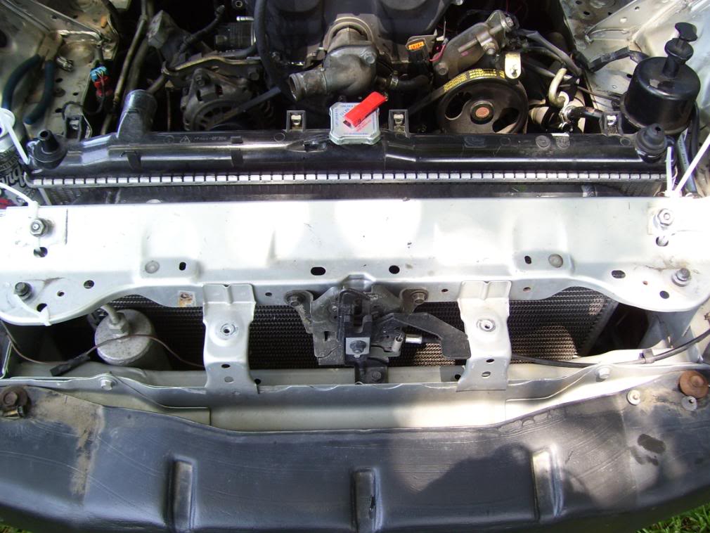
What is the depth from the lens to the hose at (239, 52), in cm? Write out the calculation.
Opposite edges: (223, 57), (256, 46)
Physical size across the line of sight ≈ 4.9 cm
Apparent size = √((256 − 223)² + (57 − 46)²) = 35 px
Focal length ≈ 740 px
Depth = focal length × physical size / apparent size = 740 × 4.9 / 35 = 103.6 cm
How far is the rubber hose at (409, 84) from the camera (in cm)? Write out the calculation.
Opposite edges: (389, 84), (429, 82)
Physical size across the line of sight ≈ 5.3 cm
Apparent size = √((429 − 389)² + (84 − 82)²) = 40 px
Depth = focal length × physical size / apparent size = 740 × 5.3 / 40 = 98.0 cm
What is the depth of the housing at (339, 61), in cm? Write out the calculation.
Opposite edges: (296, 100), (366, 35)
Physical size across the line of sight ≈ 12.2 cm
Apparent size = √((366 − 296)² + (100 − 35)²) = 96 px
Depth = focal length × physical size / apparent size = 740 × 12.2 / 96 = 94.0 cm
